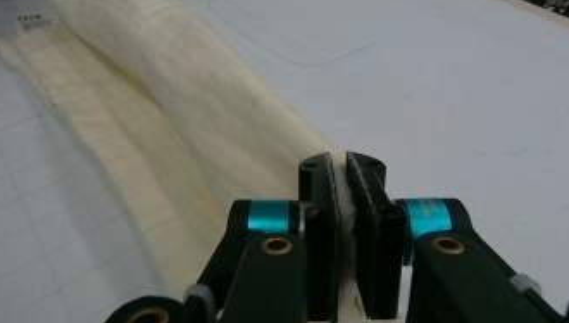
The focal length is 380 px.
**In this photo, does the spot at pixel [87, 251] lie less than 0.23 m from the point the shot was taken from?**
yes

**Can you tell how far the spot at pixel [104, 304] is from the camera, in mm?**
148 mm

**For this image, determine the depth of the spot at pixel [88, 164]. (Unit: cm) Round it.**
20 cm

